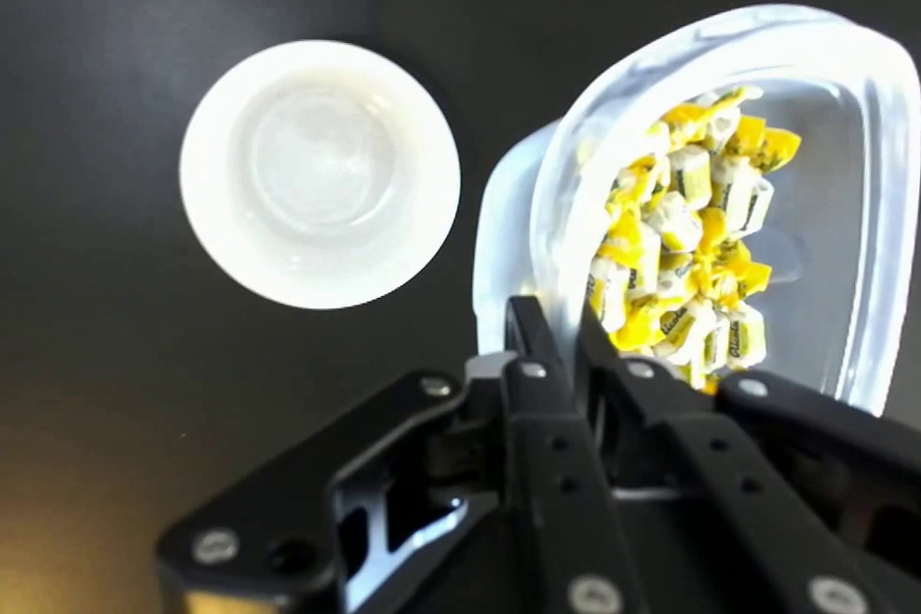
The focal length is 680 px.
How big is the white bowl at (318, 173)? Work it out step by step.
Real size ≈ 16.2 cm
Edge pixels: (232, 68), (406, 281)
Size in the image = √((406 − 232)² + (281 − 68)²) = 275 px
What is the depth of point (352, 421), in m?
0.111
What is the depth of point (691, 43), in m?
0.168
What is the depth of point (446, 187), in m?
0.426
